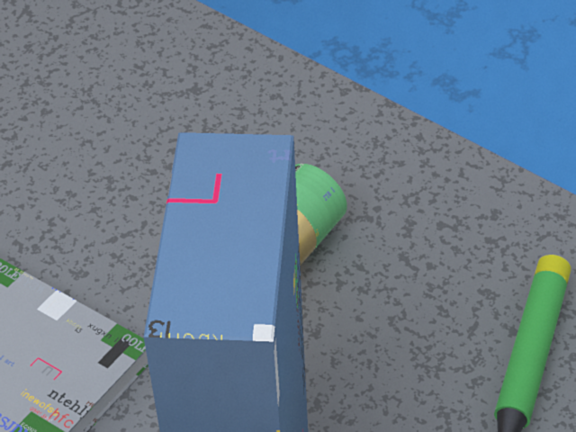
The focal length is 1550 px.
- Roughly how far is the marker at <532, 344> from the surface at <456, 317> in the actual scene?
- 1.7 inches
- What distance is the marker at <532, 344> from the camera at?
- 25.8 inches
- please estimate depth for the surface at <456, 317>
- 27.0 inches
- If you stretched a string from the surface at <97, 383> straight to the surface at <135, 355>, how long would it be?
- 0.8 inches
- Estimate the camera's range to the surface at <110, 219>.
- 28.9 inches
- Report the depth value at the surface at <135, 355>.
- 26.1 inches
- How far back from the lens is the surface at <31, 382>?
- 25.8 inches
